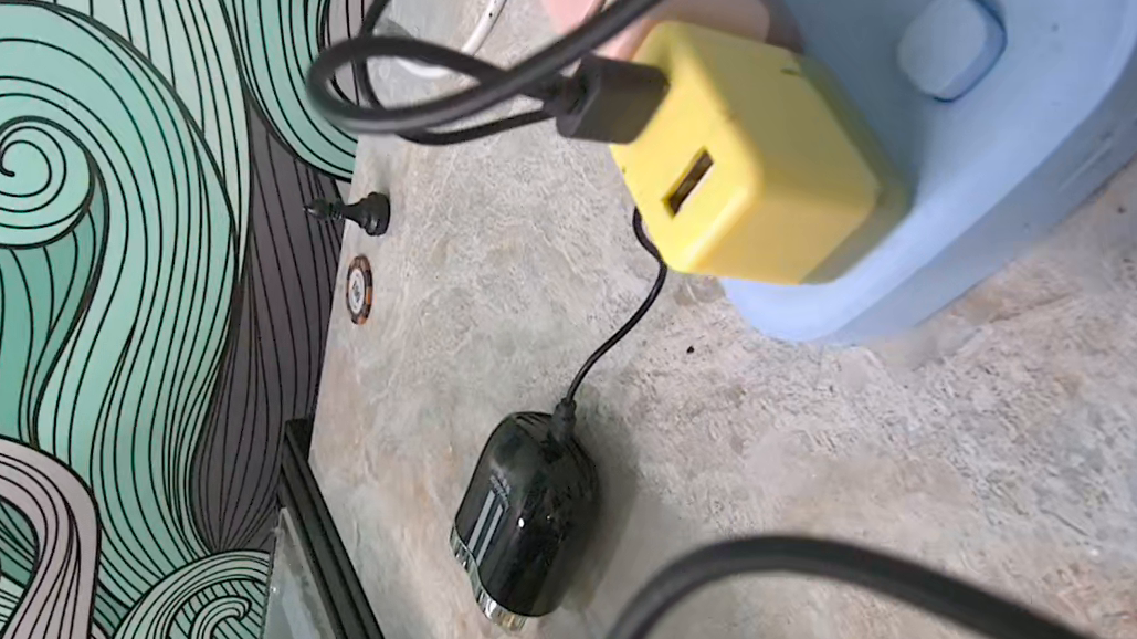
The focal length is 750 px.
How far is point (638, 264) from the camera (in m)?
0.243
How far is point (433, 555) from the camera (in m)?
0.370
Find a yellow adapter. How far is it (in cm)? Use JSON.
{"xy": [769, 192], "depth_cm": 12.2}
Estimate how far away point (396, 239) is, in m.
0.412
